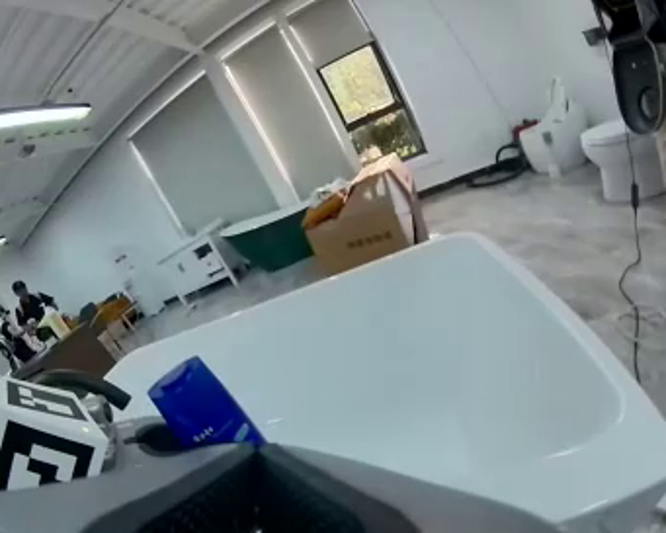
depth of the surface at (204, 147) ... 3.51 meters
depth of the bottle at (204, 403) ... 0.19 meters
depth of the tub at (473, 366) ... 0.72 meters
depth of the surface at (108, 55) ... 2.11 meters
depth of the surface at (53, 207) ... 3.74 meters
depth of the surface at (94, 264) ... 4.13 meters
